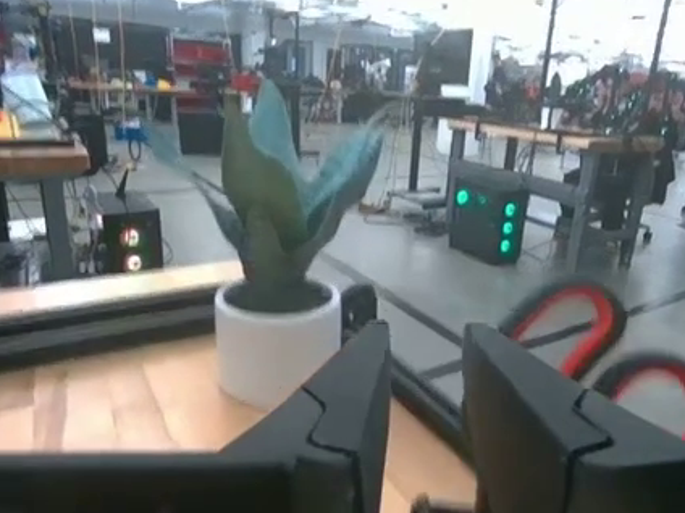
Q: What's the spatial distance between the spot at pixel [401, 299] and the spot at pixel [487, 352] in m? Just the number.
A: 2.64
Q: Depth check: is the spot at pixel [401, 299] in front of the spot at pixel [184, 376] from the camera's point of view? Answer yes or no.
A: No
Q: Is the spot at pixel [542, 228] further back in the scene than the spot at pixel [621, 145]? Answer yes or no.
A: Yes
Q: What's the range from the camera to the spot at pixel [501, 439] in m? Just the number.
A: 0.08
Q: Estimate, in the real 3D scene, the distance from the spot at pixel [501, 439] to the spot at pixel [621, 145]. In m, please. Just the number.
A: 3.18
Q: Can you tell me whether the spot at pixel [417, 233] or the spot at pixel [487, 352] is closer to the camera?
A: spot at pixel [487, 352]
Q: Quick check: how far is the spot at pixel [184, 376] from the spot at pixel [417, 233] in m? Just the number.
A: 3.51
